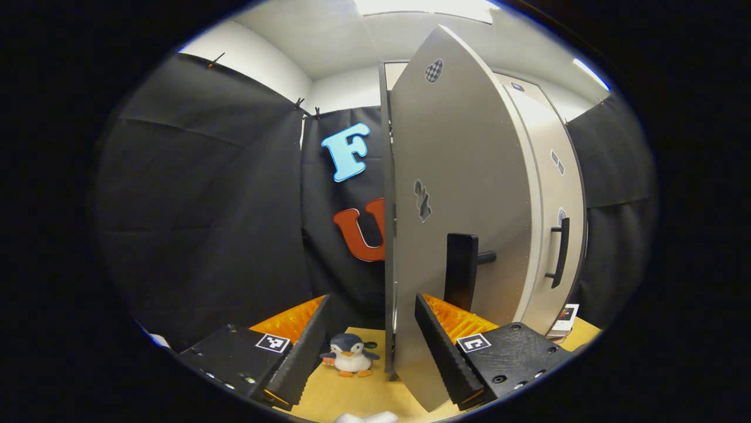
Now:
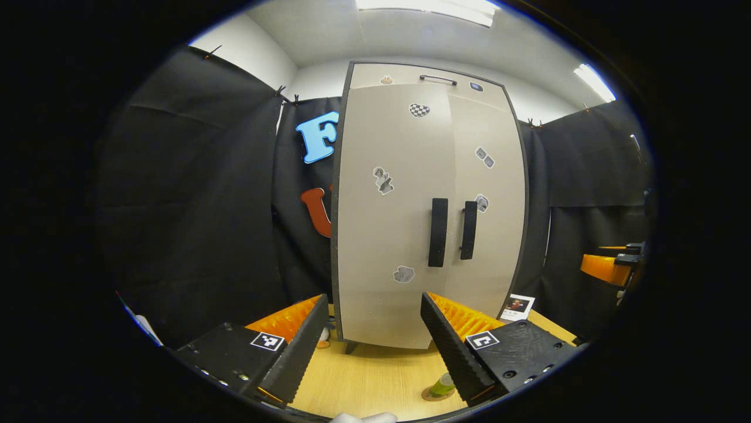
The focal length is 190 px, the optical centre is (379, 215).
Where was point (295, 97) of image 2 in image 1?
[316, 110]
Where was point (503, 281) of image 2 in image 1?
[564, 291]
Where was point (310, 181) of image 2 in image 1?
[343, 201]
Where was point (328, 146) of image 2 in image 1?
[359, 162]
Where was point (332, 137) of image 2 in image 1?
[362, 152]
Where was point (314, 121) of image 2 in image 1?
[340, 135]
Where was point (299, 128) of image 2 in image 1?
[324, 143]
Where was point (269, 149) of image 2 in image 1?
[294, 167]
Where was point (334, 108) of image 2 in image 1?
[361, 120]
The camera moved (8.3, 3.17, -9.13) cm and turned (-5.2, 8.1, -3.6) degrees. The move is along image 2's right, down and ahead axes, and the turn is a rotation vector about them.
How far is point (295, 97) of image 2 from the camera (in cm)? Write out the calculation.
Match in image 1: (316, 110)
Lens distortion: too large to triangulate
Depth by eye: about 99.4 cm
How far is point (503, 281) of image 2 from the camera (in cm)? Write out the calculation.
Match in image 1: (564, 291)
Lens distortion: too large to triangulate
Depth by eye: about 45.8 cm
